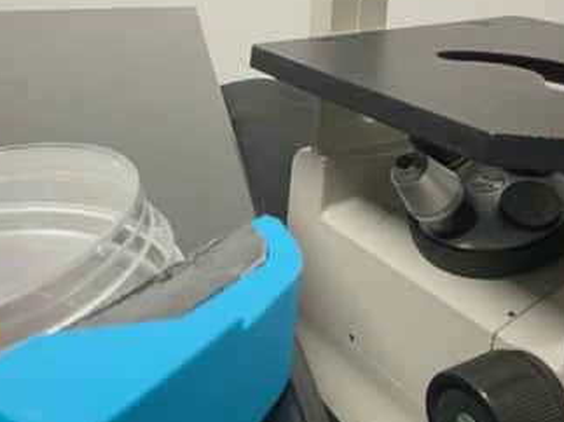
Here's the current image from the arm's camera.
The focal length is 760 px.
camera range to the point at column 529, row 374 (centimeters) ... 30
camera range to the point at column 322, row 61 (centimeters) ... 35
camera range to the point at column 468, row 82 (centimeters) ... 32
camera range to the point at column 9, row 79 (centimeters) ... 42
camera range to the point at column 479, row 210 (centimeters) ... 35
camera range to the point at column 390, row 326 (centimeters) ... 39
